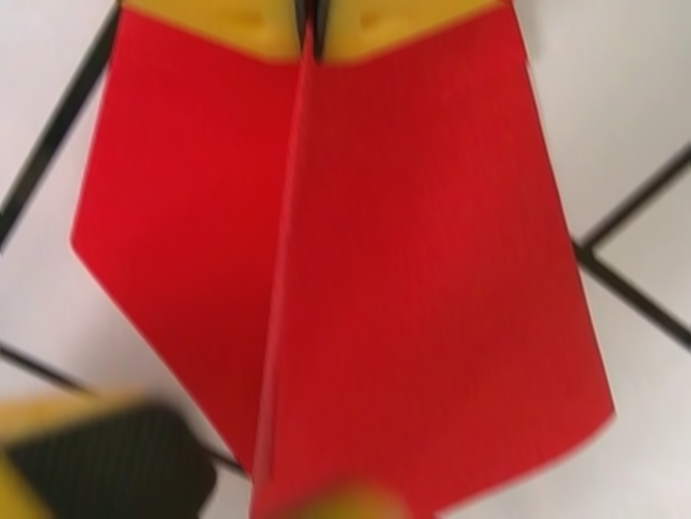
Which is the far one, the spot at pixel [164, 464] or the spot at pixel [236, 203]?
Farther: the spot at pixel [236, 203]

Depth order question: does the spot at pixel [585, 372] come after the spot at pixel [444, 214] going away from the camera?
yes

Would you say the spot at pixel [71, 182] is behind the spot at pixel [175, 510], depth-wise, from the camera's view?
yes

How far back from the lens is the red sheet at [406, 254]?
About 0.149 metres from the camera.

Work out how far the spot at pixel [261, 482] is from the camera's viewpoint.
The camera is 0.182 metres from the spot at pixel [261, 482].

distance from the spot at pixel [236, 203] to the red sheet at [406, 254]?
Estimated: 0.037 metres.

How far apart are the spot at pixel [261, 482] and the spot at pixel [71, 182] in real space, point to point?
Straight line: 0.091 metres.

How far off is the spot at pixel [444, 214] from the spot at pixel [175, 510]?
They're about 0.083 metres apart.

